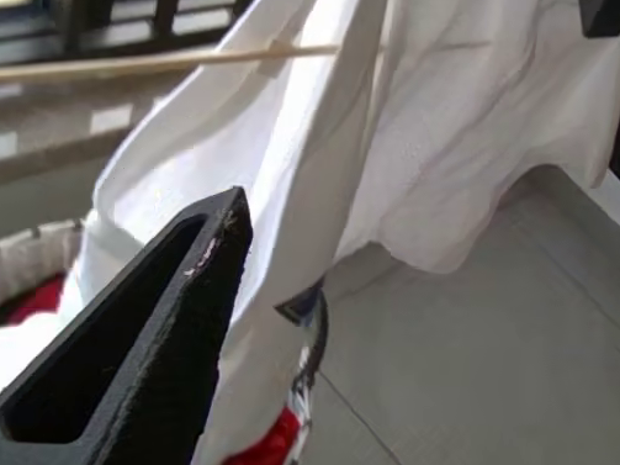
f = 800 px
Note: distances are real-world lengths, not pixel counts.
How far would I have to move to get from pixel (366, 432) to pixel (49, 28) in a straight line?
72 cm.
How far would I have to move to get from pixel (593, 349) to pixel (436, 453) in a straight line?
46 cm.
How far would I have to move to get from pixel (408, 426) to pixel (508, 233) in a straight line?
56 cm.
Find the distance between pixel (366, 432) and the camera.
126 cm.
I want the depth gap: how far behind pixel (408, 426) is pixel (508, 233)?
38 cm.
How far does pixel (436, 453) lie from the point of view of this shot?
127 cm.
